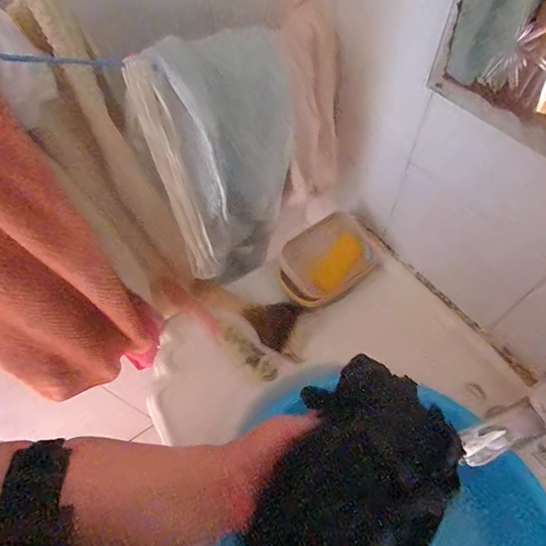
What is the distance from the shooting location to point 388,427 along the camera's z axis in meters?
0.319

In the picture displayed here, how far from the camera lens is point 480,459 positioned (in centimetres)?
34.4

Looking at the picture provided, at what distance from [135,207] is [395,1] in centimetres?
38.7

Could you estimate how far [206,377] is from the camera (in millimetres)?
503

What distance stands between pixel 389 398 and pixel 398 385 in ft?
0.046

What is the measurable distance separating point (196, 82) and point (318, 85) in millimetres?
226

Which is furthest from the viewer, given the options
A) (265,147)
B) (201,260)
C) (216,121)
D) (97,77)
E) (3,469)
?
(201,260)

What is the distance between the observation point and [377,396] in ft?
1.057

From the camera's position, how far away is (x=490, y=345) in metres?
0.499

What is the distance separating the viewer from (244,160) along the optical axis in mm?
408

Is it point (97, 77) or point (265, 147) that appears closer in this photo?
point (97, 77)

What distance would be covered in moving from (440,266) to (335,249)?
154mm

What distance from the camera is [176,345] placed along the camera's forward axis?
517mm

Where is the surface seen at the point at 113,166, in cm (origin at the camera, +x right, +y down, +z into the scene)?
(-15.8, -10.5, 36.9)

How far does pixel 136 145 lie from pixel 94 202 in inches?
2.95

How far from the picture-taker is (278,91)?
1.224 ft

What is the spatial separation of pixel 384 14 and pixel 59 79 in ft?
1.244

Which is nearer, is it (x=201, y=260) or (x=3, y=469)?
(x=3, y=469)

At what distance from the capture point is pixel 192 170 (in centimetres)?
36.6

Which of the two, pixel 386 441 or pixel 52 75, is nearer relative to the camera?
pixel 52 75

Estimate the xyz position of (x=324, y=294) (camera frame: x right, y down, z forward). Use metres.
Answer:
(0.073, 0.031, 0.529)

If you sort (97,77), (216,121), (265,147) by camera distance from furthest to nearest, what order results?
(265,147) → (216,121) → (97,77)

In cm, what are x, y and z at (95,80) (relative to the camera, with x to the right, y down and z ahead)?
(-14.2, -15.4, 29.7)
